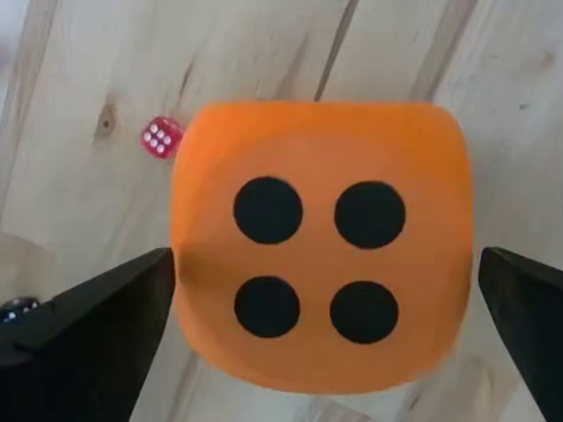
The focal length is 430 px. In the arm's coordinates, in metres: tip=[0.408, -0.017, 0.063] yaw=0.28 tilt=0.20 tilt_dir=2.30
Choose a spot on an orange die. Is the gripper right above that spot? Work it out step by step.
Orange die: pixel (319, 251)
Spot straight below the gripper: (330, 262)
Error right in the picture ≈ -0.003 m
Error up in the picture ≈ 0.003 m
Picture right, in the arm's axes = (cos(yaw), sin(yaw)) = (cos(0.28), sin(0.28)) = (0.961, 0.276)
Picture up, in the arm's axes = (-sin(yaw), cos(yaw)) = (-0.276, 0.961)
Move = error right × picture right + error up × picture up = -0.003 × (0.961, 0.276) + 0.003 × (-0.276, 0.961) = (-0.004, 0.002) m
Goal = tip + move = (0.408, -0.017) + (-0.004, 0.002) = (0.404, -0.015) m
Length of the move = √((-0.004)² + 0.002²) = 0.004 m
Lined up (within 0.02 m)? 0.004 < 0.02, so yes
